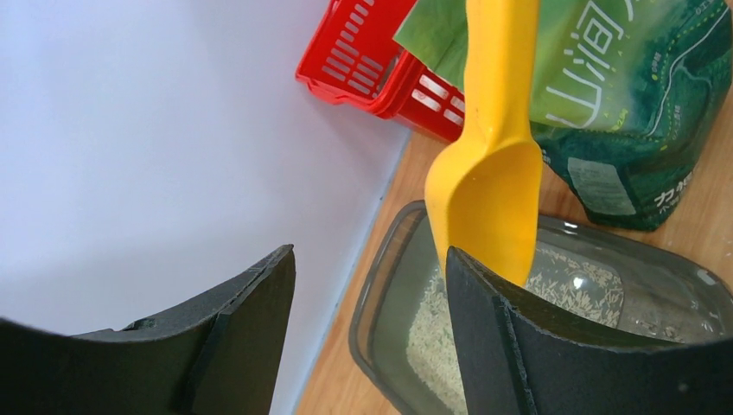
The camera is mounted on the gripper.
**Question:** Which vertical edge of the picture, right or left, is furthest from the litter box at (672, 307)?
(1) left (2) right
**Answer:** 1

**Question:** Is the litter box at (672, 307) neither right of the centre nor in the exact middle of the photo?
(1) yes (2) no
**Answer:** 2

